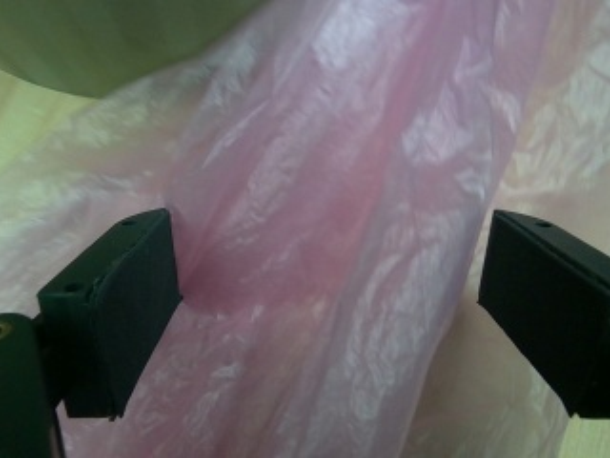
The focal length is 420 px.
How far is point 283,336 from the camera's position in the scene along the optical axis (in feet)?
0.344

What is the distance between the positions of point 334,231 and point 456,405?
0.175 ft

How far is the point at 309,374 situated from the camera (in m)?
0.102

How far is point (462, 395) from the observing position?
0.104 meters

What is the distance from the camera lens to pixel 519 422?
0.339ft

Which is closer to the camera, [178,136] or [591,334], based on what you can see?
[591,334]

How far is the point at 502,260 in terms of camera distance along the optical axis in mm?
90

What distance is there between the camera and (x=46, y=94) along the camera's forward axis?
119 mm

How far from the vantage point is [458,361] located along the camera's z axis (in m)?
0.107

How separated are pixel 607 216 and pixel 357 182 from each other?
0.248 feet

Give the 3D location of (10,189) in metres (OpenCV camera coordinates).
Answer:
(-0.080, -0.011, 0.110)

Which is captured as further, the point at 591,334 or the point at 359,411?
the point at 359,411

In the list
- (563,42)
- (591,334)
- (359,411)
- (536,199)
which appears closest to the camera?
(591,334)

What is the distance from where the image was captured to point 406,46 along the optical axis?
0.440 ft

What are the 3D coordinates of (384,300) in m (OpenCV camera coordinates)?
(0.021, 0.019, 0.108)

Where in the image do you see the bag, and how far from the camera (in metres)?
(342,191), 0.117 metres

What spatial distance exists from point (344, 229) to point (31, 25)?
3.53 inches

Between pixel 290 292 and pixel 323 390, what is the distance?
0.025 metres
